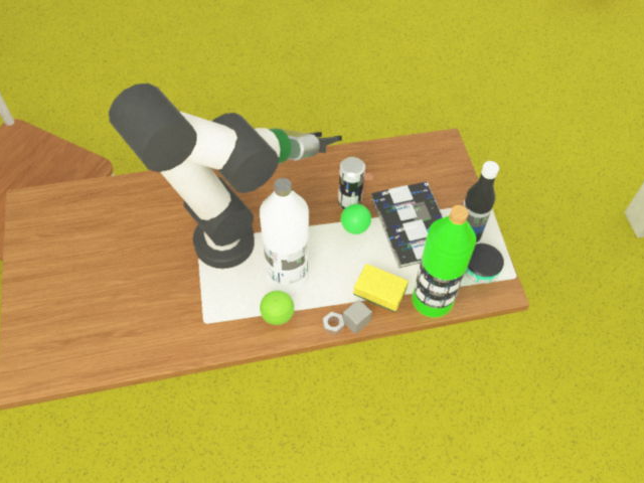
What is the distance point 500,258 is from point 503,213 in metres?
1.304

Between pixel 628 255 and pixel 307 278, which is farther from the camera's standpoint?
pixel 628 255

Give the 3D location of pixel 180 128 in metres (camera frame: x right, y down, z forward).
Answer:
(-0.217, -0.175, 1.077)

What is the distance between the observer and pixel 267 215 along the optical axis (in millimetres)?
1239

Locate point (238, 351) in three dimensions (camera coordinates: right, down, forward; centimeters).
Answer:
(-16.2, 21.6, 136.5)

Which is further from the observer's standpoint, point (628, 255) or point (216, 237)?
point (628, 255)

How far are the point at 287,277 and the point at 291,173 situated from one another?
32.7 centimetres

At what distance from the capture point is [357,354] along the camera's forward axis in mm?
2365

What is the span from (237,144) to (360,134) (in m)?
1.789

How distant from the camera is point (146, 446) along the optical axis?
86.25 inches

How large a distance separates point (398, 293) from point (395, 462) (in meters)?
0.973

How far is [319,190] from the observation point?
1.583 meters

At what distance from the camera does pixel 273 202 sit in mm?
1221

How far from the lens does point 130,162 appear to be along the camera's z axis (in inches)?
110.61

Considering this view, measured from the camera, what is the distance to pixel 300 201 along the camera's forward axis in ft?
4.077

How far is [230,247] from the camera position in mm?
1448

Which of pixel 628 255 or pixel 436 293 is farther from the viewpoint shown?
pixel 628 255
